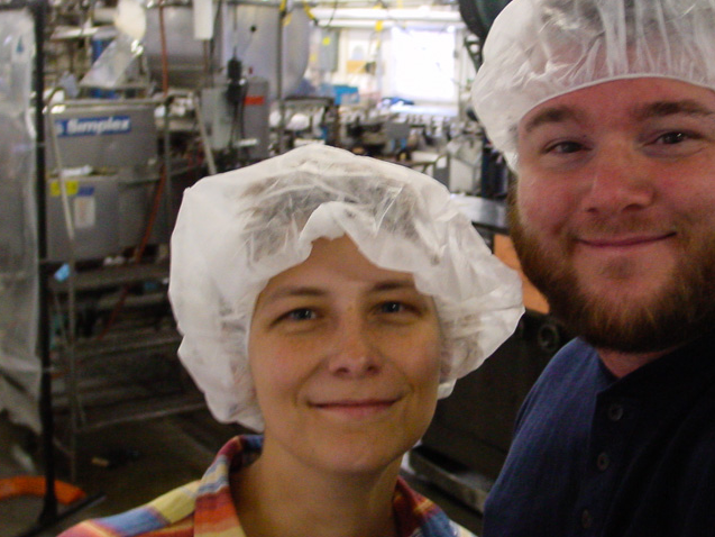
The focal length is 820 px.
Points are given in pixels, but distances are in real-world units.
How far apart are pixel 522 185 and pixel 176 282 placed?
0.47 metres

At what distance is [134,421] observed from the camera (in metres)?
3.98

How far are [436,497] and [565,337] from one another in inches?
45.0

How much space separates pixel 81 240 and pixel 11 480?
39.8 inches

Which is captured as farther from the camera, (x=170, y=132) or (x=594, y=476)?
(x=170, y=132)

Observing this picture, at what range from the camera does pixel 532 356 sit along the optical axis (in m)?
2.60

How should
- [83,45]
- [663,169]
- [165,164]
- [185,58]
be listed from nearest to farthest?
[663,169] → [165,164] → [185,58] → [83,45]

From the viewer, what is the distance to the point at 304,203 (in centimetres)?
97

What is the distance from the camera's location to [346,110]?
880 cm

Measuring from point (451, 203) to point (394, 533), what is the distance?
0.43m

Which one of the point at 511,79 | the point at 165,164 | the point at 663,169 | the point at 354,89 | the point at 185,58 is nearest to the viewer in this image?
the point at 663,169

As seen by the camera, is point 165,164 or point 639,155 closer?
point 639,155

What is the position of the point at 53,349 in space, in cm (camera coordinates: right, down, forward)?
(-145, 38, 400)

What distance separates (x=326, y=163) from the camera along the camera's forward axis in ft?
3.29

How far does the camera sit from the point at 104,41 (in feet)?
20.7

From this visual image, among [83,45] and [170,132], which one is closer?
[170,132]

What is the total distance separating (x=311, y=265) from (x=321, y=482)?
0.25m

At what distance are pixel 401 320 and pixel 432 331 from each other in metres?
0.04

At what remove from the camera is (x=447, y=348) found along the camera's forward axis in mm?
1119

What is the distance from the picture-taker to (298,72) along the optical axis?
19.3 feet

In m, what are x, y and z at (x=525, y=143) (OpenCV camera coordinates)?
(0.21, -0.16, 1.00)

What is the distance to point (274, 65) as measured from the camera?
5.37 metres

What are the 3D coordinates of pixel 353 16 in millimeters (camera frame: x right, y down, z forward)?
(-58, -3219, 10281)
